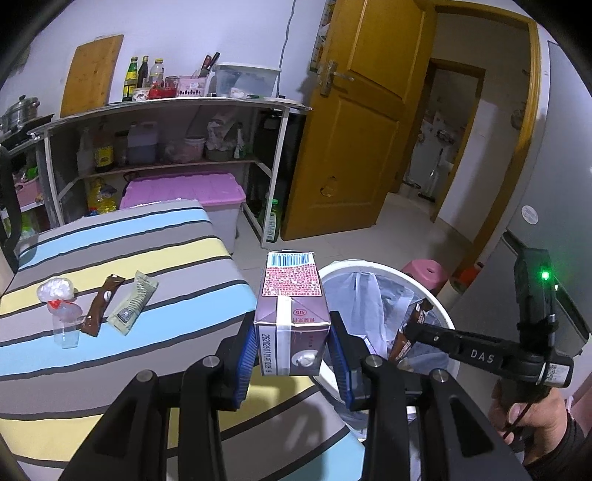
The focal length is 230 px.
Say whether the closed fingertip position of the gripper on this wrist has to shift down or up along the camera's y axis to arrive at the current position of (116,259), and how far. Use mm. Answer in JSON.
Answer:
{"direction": "up", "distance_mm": 34}

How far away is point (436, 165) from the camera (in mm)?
2966

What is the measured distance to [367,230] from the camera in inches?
64.77

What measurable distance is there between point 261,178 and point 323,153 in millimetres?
371

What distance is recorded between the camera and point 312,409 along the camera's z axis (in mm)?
171

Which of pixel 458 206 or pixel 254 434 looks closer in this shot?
pixel 254 434

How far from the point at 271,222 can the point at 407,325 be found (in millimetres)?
1016

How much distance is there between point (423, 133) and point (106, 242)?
3482mm

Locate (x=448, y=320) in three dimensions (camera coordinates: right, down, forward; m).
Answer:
(0.237, 0.095, 0.281)

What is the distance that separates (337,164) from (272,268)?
113.6 cm

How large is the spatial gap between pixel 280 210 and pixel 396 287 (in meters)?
0.92

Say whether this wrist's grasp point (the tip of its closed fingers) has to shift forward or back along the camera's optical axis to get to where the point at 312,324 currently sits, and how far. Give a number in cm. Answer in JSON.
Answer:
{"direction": "back", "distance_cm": 2.7}

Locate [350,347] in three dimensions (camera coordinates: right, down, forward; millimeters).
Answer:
(24, 38, 89)

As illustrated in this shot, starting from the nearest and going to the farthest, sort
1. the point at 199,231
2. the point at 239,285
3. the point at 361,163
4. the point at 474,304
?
the point at 239,285 < the point at 199,231 < the point at 474,304 < the point at 361,163

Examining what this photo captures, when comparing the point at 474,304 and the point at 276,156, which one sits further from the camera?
the point at 276,156

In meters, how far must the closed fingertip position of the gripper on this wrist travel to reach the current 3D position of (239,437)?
0.12

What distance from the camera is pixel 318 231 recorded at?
139.3cm

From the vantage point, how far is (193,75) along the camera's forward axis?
0.79 metres

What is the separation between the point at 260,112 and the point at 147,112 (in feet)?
2.07

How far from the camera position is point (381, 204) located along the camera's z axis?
5.242 feet

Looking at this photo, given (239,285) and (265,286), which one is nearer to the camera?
(265,286)

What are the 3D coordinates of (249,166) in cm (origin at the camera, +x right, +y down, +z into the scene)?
(-26.9, -55.6, 128.2)

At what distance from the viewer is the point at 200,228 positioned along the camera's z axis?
35.0cm

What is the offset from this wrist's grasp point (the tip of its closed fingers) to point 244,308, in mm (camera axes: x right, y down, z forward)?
(-56, 21, 118)

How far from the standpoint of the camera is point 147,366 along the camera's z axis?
0.16 metres

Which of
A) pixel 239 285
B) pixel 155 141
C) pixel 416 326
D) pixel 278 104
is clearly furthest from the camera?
pixel 155 141

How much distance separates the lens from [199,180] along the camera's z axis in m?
0.97
